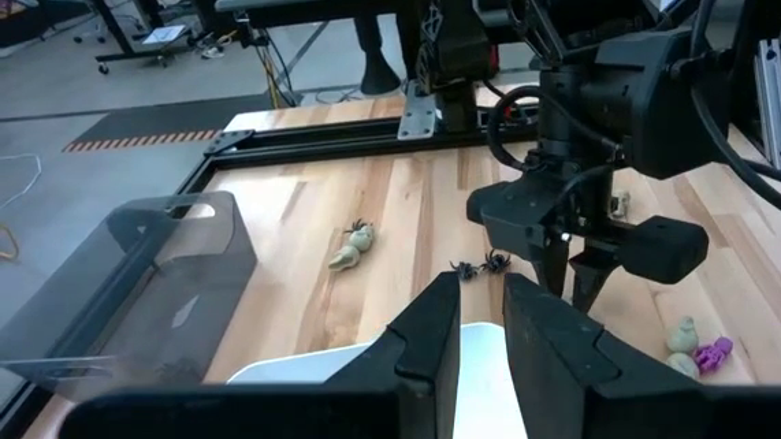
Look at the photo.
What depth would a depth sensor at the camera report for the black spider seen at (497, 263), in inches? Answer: 17.3
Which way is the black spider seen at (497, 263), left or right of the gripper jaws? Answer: right
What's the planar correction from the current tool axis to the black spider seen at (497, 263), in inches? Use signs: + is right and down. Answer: (1.7, 5.5)
